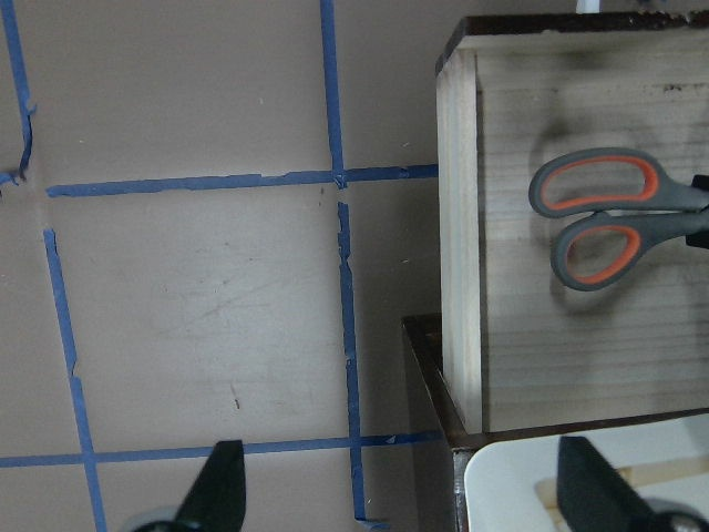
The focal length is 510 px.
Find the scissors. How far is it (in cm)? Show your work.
Location: (644, 232)
Endpoints: (602, 148), (639, 258)
Span in the image = sqrt((639 - 602)**2 + (258 - 148)**2) = 116 px
True span ~ 6.9 cm
Distance = focal length * true span / span in the image = 510 * 6.9 / 116 = 30.3 cm
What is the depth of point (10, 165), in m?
0.409
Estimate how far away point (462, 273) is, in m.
0.270
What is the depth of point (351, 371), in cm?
45.3
